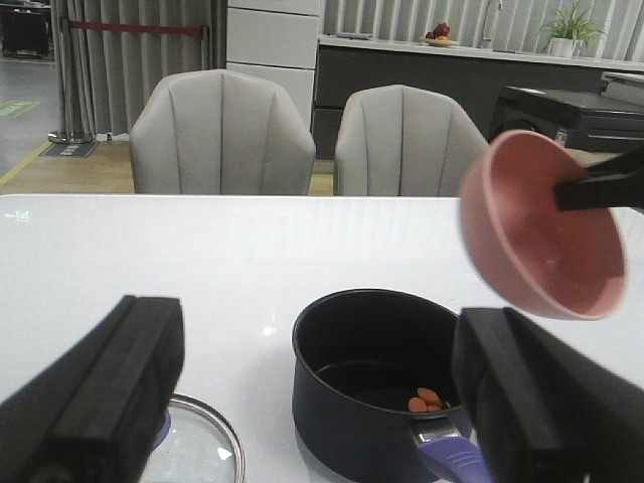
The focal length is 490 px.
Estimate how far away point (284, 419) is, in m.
0.445
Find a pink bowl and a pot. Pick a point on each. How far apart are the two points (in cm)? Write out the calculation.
Pink bowl: pixel (550, 261), depth ≈ 36.5 cm
Pot: pixel (369, 346), depth ≈ 51.4 cm
Gap across the image ≈ 15.6 cm
Depth gap = 51.4 - 36.5 = 14.9 cm
Straight-line distance = √(gap across the image² + depth gap²) = √(15.6² + 14.9²) = 21.6 cm
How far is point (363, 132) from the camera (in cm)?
139.4
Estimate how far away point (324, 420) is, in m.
0.380
